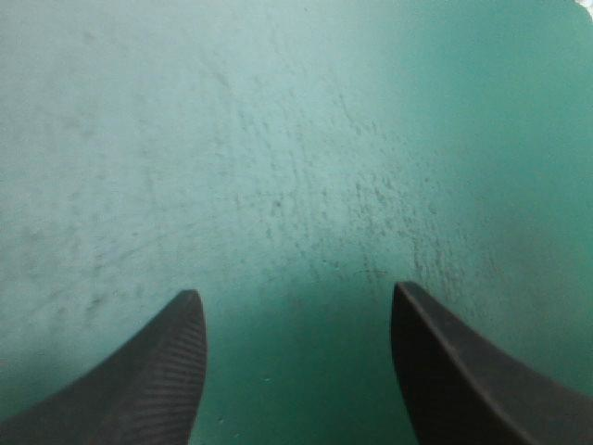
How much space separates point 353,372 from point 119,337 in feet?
0.458

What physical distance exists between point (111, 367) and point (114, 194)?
6.25 inches

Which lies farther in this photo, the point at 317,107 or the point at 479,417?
the point at 317,107

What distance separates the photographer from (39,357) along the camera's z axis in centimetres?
18.8

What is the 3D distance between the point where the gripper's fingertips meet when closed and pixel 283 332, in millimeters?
143

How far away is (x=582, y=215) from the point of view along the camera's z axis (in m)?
0.529

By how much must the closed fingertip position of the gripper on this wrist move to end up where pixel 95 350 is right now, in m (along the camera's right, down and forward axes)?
(-0.087, 0.034, 0.080)

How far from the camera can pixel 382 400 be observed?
282 millimetres

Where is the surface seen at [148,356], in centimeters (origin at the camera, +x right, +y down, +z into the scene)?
(-2.6, 2.9, 8.4)

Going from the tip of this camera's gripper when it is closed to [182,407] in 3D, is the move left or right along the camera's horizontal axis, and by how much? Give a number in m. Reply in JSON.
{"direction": "left", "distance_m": 0.025}

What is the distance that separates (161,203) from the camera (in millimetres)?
239

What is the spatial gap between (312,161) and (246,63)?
0.078 meters

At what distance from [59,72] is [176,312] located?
0.590ft

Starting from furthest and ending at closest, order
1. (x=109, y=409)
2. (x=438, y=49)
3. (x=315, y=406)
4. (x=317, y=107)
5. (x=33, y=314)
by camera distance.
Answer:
(x=438, y=49) > (x=317, y=107) > (x=315, y=406) > (x=33, y=314) > (x=109, y=409)

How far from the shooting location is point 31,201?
0.204m

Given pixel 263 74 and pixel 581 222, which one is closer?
pixel 263 74

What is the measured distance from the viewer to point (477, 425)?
6.9 centimetres

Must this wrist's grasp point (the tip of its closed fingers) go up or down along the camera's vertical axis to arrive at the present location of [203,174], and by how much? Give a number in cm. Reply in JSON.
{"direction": "up", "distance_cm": 4.6}

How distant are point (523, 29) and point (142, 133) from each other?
21.74 inches

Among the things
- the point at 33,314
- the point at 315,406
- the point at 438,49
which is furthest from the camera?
the point at 438,49

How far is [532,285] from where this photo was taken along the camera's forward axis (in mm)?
421

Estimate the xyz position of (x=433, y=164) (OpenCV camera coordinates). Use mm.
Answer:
(119, -30, 391)

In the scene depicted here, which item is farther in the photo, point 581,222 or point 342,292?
point 581,222

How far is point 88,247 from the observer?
212 millimetres

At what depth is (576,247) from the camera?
1.622 feet

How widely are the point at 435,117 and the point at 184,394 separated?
1.217 ft

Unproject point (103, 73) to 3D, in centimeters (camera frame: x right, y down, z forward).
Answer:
(-10.0, -6.6, 24.3)
